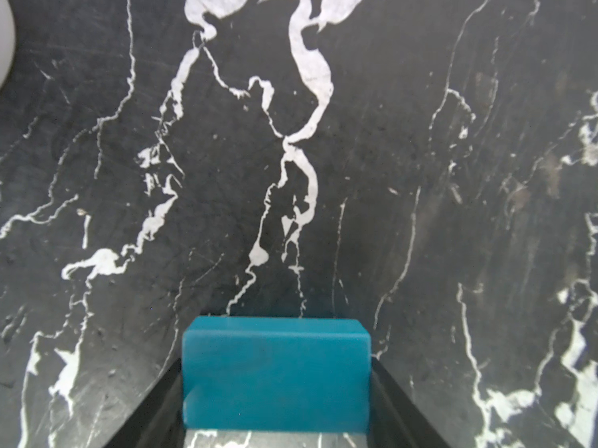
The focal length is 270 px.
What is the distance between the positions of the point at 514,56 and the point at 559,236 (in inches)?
2.72

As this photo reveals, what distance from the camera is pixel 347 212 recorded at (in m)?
0.104

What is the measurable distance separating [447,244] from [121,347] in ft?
0.417

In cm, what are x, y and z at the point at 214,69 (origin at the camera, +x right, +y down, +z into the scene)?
(-3.2, -5.5, 9.8)

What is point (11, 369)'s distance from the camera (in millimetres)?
88

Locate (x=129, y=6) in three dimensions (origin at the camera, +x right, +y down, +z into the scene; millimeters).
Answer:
(-64, -76, 94)

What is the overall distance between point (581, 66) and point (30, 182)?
217 millimetres

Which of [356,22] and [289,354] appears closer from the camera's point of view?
[289,354]

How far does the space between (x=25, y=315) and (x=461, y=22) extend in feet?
0.639

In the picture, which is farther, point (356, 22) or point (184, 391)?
point (356, 22)

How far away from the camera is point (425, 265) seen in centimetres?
10.7

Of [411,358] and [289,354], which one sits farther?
[411,358]

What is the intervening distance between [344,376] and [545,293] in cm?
8.9

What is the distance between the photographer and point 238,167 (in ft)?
0.324

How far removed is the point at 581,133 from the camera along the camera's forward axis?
0.116 meters

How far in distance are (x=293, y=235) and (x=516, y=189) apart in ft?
0.293

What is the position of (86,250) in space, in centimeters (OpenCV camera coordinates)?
(-7.7, 0.9, 9.1)

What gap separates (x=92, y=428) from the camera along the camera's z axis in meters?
0.091

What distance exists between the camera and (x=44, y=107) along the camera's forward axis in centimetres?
9.0

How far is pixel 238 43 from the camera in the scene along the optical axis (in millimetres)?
99

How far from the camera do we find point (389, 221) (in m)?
0.106
